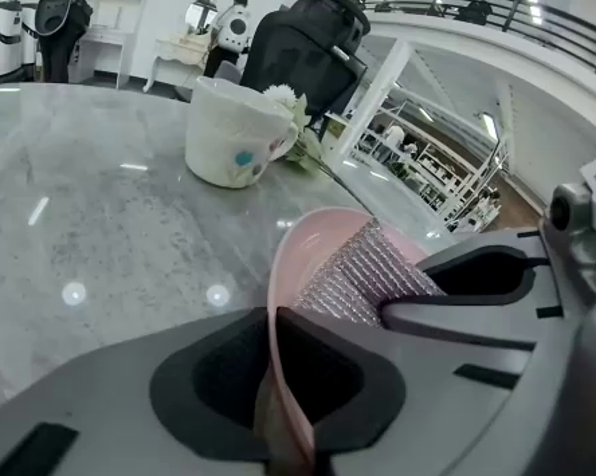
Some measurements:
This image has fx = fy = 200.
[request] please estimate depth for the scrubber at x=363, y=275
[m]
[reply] 0.14
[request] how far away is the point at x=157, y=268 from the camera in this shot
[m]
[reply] 0.11
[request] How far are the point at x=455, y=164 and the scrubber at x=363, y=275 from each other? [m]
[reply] 3.58
